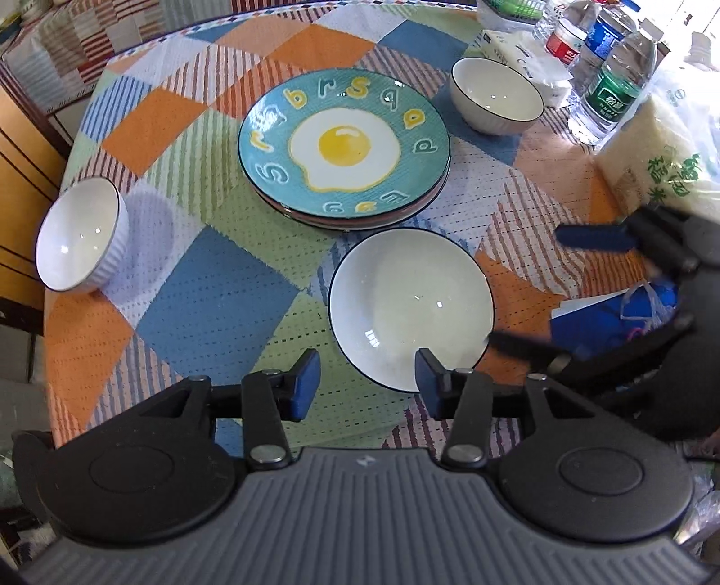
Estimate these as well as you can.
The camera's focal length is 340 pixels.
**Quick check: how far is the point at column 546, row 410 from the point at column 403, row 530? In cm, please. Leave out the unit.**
4.9

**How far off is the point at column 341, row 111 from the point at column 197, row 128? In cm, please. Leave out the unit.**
17.5

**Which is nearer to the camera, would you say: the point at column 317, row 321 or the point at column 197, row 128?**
point at column 317, row 321

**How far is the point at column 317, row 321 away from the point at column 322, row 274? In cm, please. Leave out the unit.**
4.2

